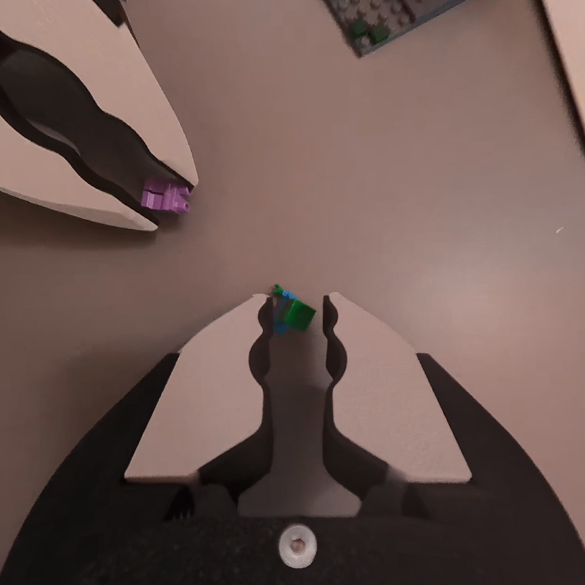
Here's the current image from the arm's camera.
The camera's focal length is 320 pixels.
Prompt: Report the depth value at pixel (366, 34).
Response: ~18.7 centimeters

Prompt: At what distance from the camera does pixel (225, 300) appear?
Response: ~17.3 centimeters

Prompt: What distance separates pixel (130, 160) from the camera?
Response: ~18.6 centimeters

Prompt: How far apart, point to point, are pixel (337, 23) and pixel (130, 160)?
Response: ~13.7 centimeters

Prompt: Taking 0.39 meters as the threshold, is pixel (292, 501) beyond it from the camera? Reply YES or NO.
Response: NO

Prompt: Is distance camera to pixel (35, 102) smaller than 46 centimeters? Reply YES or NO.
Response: YES

